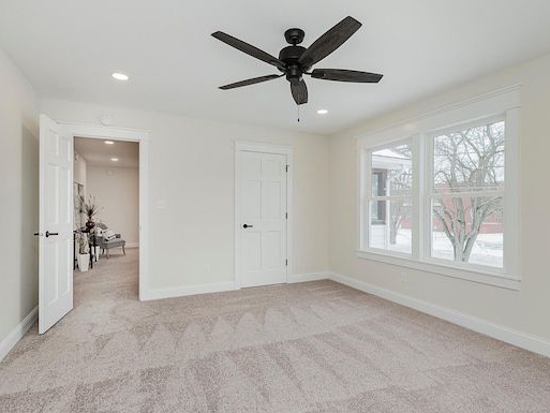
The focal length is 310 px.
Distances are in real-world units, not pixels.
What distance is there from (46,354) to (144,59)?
2558 millimetres

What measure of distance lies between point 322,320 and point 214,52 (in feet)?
9.08

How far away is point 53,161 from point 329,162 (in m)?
3.85

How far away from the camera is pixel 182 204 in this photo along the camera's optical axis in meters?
4.18

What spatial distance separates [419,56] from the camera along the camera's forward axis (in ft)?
8.30

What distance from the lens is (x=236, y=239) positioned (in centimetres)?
451

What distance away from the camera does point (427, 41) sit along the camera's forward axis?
2307mm

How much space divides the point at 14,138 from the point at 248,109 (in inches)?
93.8

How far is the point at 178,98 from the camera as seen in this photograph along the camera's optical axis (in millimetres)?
3476

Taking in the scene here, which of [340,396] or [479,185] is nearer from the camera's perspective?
[340,396]

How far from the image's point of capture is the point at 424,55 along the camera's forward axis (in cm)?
251

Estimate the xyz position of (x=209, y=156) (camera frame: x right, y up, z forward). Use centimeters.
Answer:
(-94, 72, 436)

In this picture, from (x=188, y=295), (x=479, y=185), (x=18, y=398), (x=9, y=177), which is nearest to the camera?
(x=18, y=398)

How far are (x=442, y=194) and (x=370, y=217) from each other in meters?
1.19

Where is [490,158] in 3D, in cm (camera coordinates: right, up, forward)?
(212, 48, 303)

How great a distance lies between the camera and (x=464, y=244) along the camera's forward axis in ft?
10.7

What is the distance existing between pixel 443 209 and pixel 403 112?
128 cm

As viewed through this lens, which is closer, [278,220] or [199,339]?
[199,339]

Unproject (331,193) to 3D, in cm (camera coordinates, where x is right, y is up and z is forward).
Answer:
(96, 22, 517)

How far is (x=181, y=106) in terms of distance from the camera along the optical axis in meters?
3.78

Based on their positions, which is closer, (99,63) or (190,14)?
(190,14)

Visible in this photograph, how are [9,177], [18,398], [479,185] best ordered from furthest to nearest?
[479,185], [9,177], [18,398]

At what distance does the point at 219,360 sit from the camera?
2395 mm
